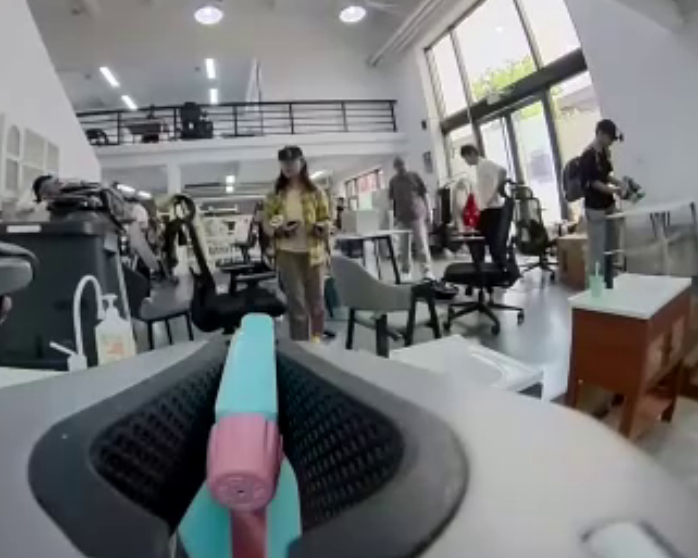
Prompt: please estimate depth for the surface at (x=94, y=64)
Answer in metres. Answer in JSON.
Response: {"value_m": 4.76}

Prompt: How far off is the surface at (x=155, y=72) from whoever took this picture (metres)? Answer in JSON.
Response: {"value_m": 6.07}

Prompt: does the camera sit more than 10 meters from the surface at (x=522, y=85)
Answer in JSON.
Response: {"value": false}

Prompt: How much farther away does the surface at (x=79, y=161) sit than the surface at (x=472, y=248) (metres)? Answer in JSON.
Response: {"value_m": 0.53}

